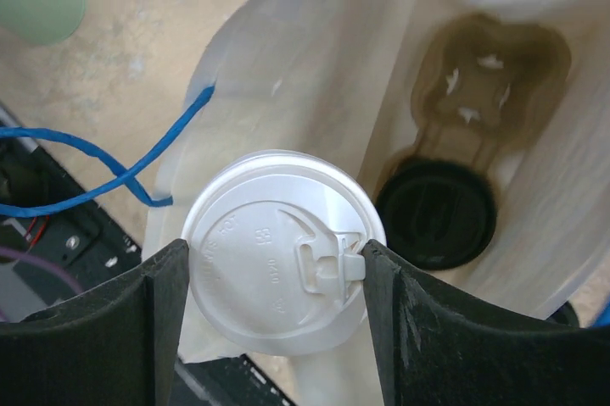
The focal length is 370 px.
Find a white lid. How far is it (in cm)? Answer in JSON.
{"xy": [282, 225], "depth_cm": 14.1}
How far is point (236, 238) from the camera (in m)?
0.144
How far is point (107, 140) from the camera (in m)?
0.442
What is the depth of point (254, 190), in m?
0.138
